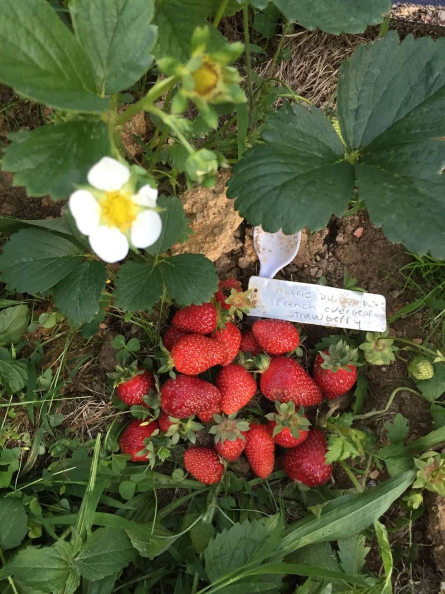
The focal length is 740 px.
What would the ripe red strawberry at pixel (289, 383) measure tip to tip? Answer: 3.5 cm.
What is the real-world size of the dirt-smudged plastic tag at pixel (317, 305) at its longest? Answer: 7.6 cm.
what depth is the pile of ripe strawberry at pixel (239, 391) at Answer: 39.4 cm.
Judging by the image, how wide do you think the ripe red strawberry at pixel (289, 383) is? Answer: 2.3 cm.
Looking at the picture, what's the actual width of the pile of ripe strawberry at pixel (239, 391)? Answer: 12.1 cm.
What's the minimum gripper opening that fits around the dirt-smudged plastic tag at pixel (317, 305)? Answer: 2.2 cm.
